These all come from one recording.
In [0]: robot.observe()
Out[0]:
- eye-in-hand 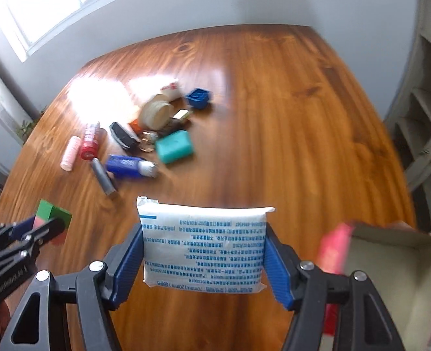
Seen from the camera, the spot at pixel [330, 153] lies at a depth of 25.4 centimetres.
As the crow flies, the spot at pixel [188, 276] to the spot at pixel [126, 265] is 3.8 centimetres.
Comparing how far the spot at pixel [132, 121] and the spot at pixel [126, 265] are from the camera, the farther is the spot at pixel [132, 121].
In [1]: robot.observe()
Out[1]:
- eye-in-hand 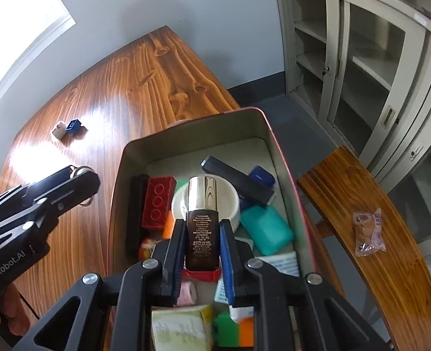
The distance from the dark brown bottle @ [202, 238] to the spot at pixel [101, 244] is 21.2 centimetres.
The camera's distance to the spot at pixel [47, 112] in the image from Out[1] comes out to 58.1 centimetres.
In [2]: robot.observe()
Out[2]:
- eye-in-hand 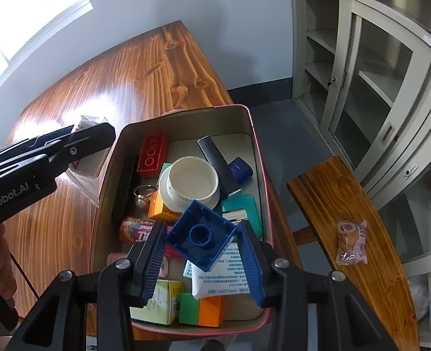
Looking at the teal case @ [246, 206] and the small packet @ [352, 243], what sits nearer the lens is the teal case.
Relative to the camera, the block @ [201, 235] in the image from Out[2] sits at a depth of 10.8 centimetres.
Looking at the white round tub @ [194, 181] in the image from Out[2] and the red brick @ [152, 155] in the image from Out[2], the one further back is the red brick.
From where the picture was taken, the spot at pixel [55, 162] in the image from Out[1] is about 37.2 centimetres away.
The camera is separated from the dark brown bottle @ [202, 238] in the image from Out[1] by 11.0 centimetres.
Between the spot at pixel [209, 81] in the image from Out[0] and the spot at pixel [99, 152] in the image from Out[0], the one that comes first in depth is the spot at pixel [99, 152] in the image from Out[0].
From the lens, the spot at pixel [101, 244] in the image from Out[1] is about 24.1 centimetres away.
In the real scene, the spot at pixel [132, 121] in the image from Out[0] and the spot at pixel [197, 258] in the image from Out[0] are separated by 28.0 centimetres, point to point.
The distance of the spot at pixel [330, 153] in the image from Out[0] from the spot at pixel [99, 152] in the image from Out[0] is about 39.2 centimetres.
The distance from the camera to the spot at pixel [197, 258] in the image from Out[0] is 9.9 centimetres.
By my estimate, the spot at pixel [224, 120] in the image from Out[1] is 23.0 centimetres from the camera.
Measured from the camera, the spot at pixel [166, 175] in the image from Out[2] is 20.4 centimetres away.
